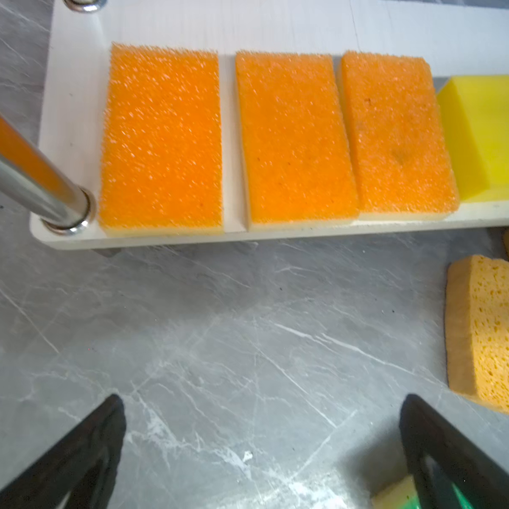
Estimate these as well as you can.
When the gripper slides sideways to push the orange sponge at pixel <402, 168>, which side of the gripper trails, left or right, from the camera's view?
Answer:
left
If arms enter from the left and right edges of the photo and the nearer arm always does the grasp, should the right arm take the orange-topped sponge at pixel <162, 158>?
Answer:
no
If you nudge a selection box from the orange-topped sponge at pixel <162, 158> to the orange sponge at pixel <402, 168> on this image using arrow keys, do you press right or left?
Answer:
right
